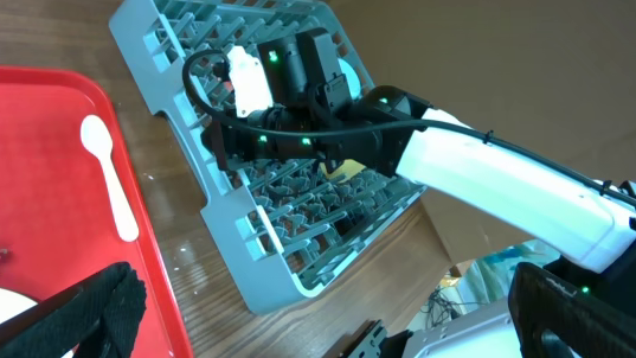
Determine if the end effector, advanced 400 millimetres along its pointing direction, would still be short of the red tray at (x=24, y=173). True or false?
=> false
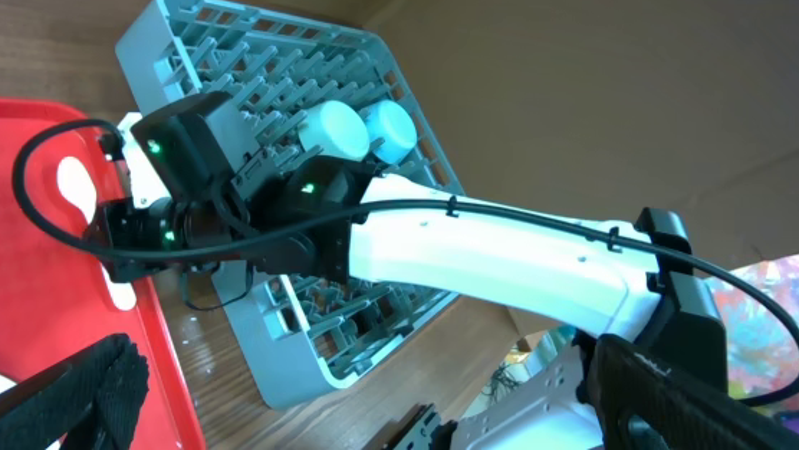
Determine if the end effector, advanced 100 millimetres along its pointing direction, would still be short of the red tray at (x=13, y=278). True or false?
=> true
